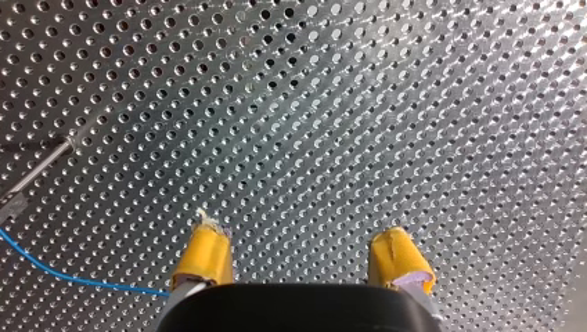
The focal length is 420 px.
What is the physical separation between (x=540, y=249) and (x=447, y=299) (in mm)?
120

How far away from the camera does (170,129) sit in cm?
39.6

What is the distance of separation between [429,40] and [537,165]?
18.0 centimetres

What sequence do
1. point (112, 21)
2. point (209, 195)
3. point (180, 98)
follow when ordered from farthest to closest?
point (209, 195) > point (180, 98) > point (112, 21)

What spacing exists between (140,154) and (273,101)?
0.140 meters

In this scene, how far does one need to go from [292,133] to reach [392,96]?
0.100m

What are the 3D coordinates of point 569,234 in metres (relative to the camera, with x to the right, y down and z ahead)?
(0.309, 0.064, 0.471)

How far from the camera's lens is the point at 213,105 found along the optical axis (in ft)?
1.267

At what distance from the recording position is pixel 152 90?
378mm

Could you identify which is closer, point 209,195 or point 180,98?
point 180,98

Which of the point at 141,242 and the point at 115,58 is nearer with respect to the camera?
the point at 115,58

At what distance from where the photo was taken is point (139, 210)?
0.436m

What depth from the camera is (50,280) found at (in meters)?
0.475

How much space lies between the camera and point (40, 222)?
1.438 ft

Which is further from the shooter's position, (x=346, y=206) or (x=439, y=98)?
(x=346, y=206)

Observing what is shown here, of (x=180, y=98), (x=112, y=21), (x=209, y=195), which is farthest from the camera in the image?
(x=209, y=195)

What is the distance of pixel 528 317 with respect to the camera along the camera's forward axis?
53.1 centimetres

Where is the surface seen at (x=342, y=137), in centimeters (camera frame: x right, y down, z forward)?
(4.6, -3.9, 40.6)

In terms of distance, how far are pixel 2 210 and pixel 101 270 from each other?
0.681 feet

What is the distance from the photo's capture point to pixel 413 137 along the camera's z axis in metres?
0.409

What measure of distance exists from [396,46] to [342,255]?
0.232 meters

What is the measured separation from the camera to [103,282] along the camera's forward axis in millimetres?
475

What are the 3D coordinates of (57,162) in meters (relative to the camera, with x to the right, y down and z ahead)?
(-0.231, -0.015, 0.407)
